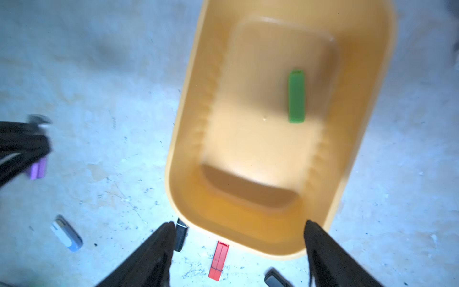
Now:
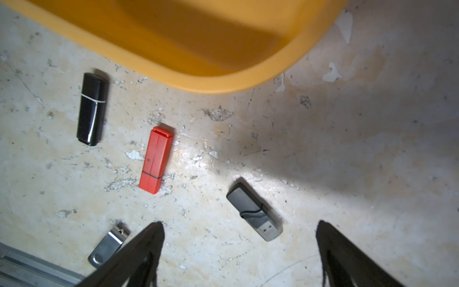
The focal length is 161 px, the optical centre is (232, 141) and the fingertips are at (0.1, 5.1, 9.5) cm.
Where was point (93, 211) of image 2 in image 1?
out of view
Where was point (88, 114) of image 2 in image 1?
[177, 233]
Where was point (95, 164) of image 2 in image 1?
[177, 260]
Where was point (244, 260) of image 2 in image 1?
out of view
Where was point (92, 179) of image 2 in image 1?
[174, 270]
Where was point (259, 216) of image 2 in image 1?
out of view
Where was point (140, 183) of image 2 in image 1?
[209, 274]
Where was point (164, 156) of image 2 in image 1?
[225, 257]
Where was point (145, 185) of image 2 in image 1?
[212, 275]
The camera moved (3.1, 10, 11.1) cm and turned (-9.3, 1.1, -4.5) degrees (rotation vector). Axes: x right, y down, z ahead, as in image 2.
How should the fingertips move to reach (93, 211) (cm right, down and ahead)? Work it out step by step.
Match in image 1: out of view, so can't triangulate
Depth ≈ 16.7 cm
Right of the camera ≈ -14.5 cm
Down from the camera ≈ 6.8 cm
Offset = (right, down, depth) - fingertips = (-14.5, 6.8, 16.7) - (0.1, 5.1, 9.5) = (-14.6, 1.7, 7.2) cm
Would closing now pinch that exact spot? no
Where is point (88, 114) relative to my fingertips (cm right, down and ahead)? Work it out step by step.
Match in image 1: (177, 233)
Lens distortion: small
Without the rotation = (177, 233) rotated by (9.3, -1.1, 4.5) degrees = (172, 197)
Shift in x = 172 - 88 = 84 px
Pixels from centre = 172 - 232 = -60 px
Depth = (focal length × move right - pixels from centre × move ahead) / shift = (161 × 3.1 - (-60) × 11.1) / 84 = (499.1 - (-666)) / 84 = 1165.1 / 84 = 13.9 cm
Right of the camera ≈ -12.5 cm
Down from the camera ≈ -2.1 cm
Offset = (right, down, depth) - fingertips = (-12.5, -2.1, 13.9) - (0.1, 5.1, 9.5) = (-12.6, -7.2, 4.4) cm
Would closing now pinch that exact spot? no
